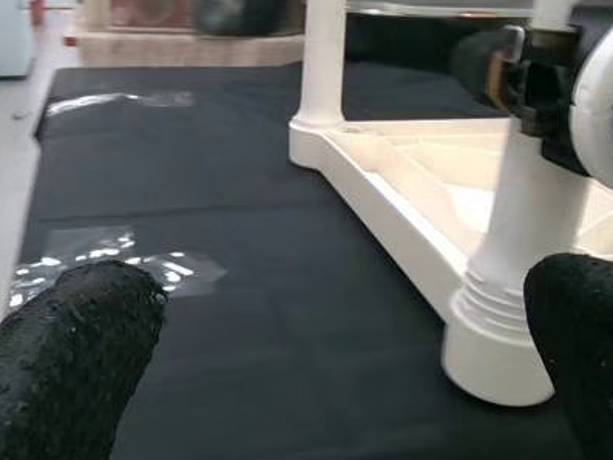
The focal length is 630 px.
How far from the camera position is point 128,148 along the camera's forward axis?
62.3 cm

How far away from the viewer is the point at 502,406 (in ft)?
0.98

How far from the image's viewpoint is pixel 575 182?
24.8cm

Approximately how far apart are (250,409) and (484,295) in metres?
0.12

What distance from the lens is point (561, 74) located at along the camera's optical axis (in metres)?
0.21

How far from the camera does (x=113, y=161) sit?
58.9 cm

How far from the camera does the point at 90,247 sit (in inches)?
16.94

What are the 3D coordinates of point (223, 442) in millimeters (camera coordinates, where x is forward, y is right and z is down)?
(270, -36, 92)

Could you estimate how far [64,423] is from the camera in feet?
0.22

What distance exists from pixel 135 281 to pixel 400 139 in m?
0.51

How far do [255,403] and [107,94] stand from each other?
61.5 centimetres

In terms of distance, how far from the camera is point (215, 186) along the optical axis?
1.790ft

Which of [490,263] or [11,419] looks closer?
[11,419]

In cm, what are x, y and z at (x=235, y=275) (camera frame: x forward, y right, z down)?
(40.5, -4.6, 2.9)

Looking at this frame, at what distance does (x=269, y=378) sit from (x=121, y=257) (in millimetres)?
161

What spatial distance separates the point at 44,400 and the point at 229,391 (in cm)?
24.3

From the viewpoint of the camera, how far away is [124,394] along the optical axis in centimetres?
8.7

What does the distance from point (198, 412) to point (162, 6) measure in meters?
1.22

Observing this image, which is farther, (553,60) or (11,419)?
(553,60)

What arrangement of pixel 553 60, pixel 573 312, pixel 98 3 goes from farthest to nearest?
pixel 98 3 > pixel 553 60 > pixel 573 312

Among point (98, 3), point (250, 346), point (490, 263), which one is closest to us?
point (490, 263)

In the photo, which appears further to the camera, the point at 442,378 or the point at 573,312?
the point at 442,378

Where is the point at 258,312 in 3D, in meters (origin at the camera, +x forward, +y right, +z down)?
(0.366, -0.028, 0.048)
